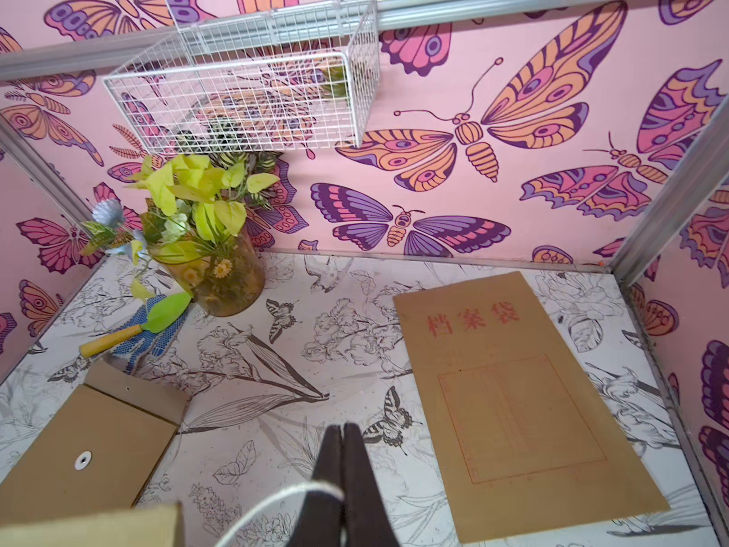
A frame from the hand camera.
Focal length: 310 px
what depth is the spot at pixel (11, 161) at
Measure in m. Just the number.
0.597
Give me the direct distance from the spot at pixel (44, 53) to the spot at pixel (673, 123). Measure in m. Just the number.
0.897
Please verify whether the lens is less than 0.3 m from the spot at pixel (29, 234). Return a boolean.
false
If I'm looking through this camera, how far away is the spot at pixel (539, 51), in m? Just the number.
0.389
